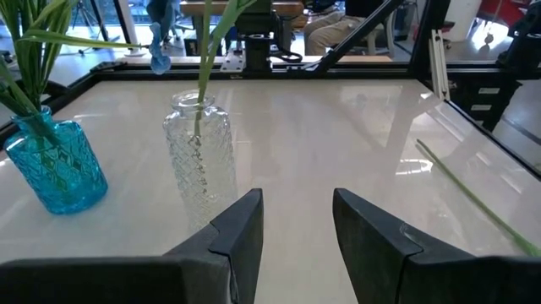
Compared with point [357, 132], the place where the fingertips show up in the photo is lower.
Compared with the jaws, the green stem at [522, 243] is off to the right.
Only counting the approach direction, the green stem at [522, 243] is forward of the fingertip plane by 12 centimetres.
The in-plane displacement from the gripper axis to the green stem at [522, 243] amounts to 23 centimetres to the right and 12 centimetres down.
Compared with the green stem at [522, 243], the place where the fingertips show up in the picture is higher.
